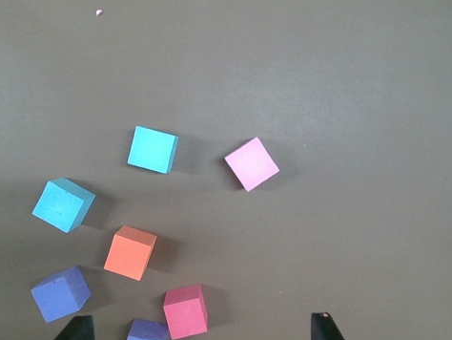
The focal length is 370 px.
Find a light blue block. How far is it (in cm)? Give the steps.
Location: (64, 203)
Edges: (52, 225), (75, 183)
Span in pixels = sqrt((75 - 52)^2 + (225 - 183)^2) = 48 px
Actual span ≈ 7.4 cm
Depth = focal length * actual span / span in pixels = 370 * 7.4 / 48 = 57.0 cm
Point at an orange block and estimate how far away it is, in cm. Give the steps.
Location: (132, 248)
Edges: (123, 274), (137, 229)
Span in pixels = sqrt((137 - 123)^2 + (274 - 229)^2) = 47 px
Actual span ≈ 7.4 cm
Depth = focal length * actual span / span in pixels = 370 * 7.4 / 47 = 58.3 cm
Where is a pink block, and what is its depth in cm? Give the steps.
Location: (250, 162)
Edges: (241, 147), (263, 181)
Span in pixels = sqrt((263 - 241)^2 + (181 - 147)^2) = 40 px
Actual span ≈ 6.1 cm
Depth = focal length * actual span / span in pixels = 370 * 6.1 / 40 = 56.4 cm
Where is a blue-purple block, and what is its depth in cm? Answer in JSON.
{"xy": [64, 292], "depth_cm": 57.3}
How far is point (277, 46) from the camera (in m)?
0.599
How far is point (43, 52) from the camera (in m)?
0.593
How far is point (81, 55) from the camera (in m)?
0.595
